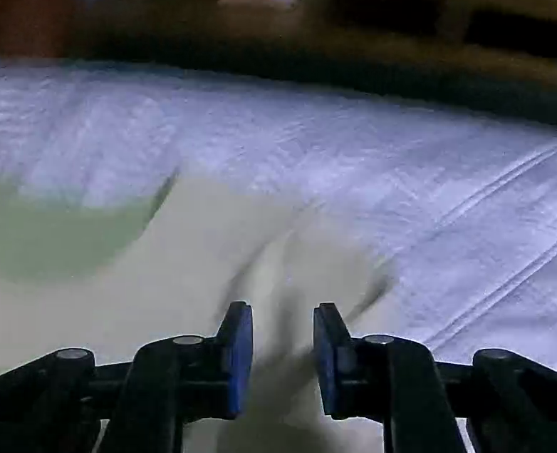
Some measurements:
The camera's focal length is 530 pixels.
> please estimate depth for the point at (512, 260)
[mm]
The point at (512, 260) sits about 241mm away.
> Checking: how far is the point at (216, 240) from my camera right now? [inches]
The camera is 9.6in from the point at (216, 240).
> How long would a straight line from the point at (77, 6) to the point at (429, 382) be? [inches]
About 38.9in, straight-line.
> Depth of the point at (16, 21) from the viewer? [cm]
Depth: 80.8cm.
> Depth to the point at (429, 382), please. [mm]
The point at (429, 382) sits about 83mm away.
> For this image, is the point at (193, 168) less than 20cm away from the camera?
No.
